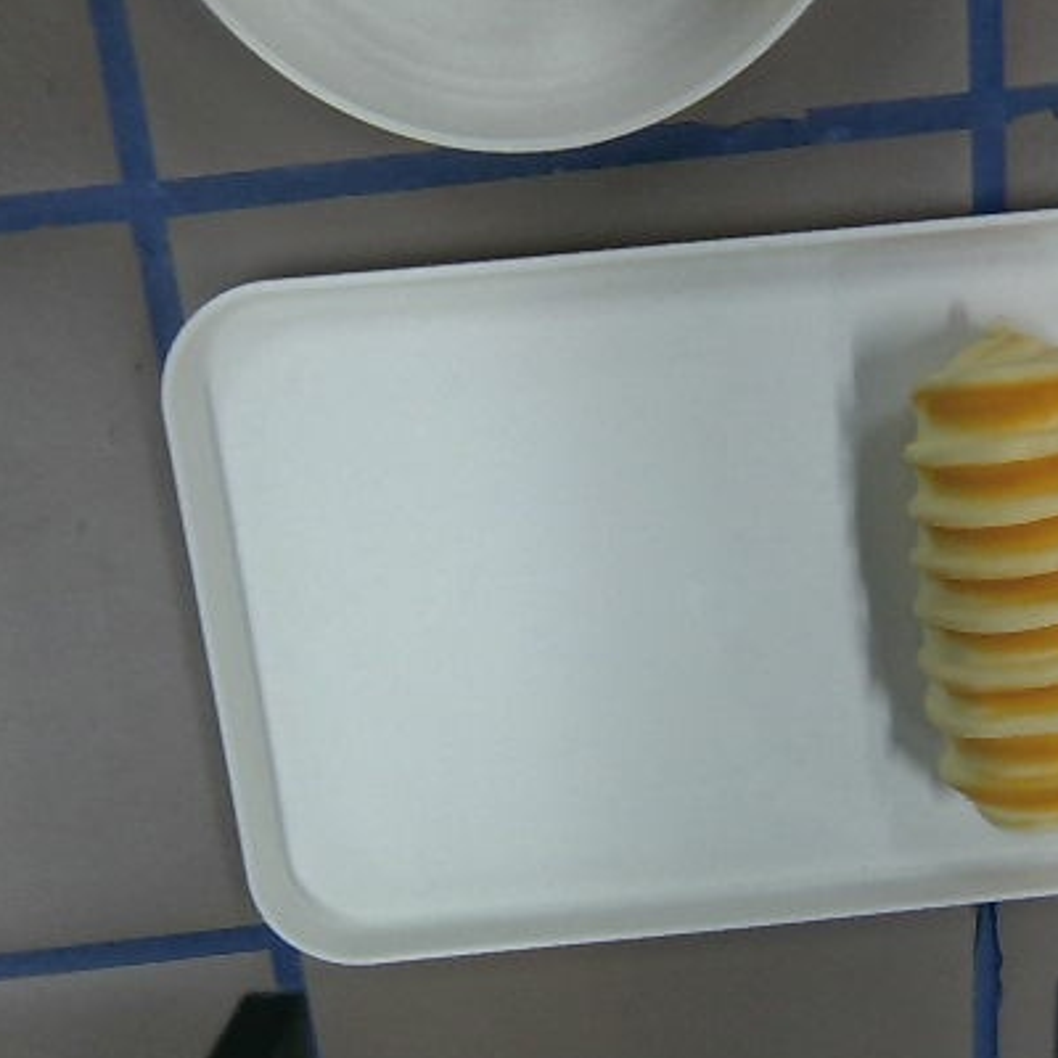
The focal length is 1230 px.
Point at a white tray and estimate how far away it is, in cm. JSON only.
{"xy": [546, 530], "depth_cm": 37.9}
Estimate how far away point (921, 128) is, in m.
0.350
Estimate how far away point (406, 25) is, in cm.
33.3
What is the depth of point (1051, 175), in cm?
35.5
